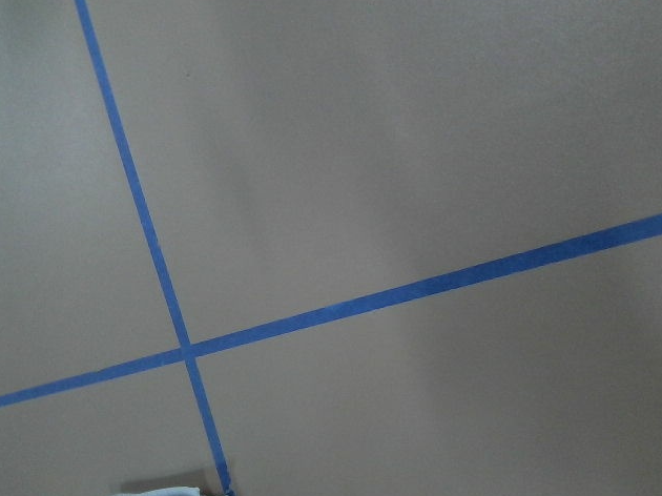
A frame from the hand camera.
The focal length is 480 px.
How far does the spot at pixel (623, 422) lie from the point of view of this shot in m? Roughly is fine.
around 0.25 m

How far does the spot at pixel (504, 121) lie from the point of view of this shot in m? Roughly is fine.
around 0.26 m

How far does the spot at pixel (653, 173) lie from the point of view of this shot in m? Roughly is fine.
around 0.24 m

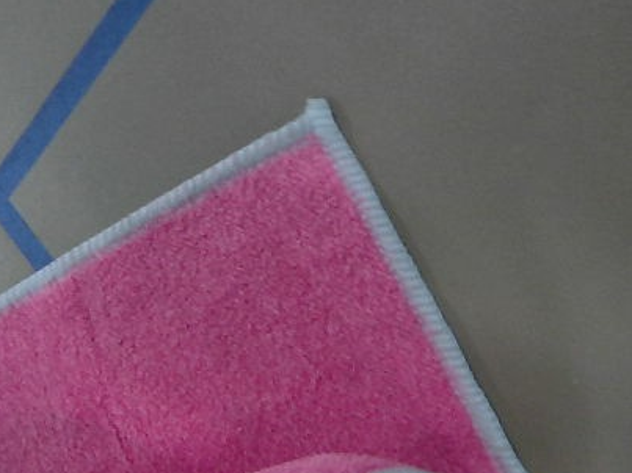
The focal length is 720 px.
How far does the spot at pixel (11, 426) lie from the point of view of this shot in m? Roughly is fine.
around 0.27 m

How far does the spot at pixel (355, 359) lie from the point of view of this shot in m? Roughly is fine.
around 0.21 m

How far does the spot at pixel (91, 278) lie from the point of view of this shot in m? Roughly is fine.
around 0.24 m

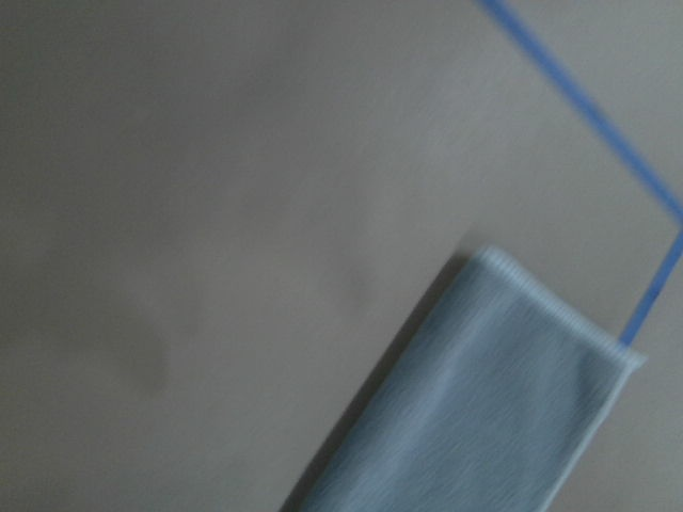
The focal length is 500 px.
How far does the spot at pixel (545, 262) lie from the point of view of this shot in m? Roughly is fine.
around 0.25 m

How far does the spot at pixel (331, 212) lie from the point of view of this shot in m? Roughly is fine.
around 0.21 m

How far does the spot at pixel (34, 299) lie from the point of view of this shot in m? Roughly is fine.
around 0.17 m

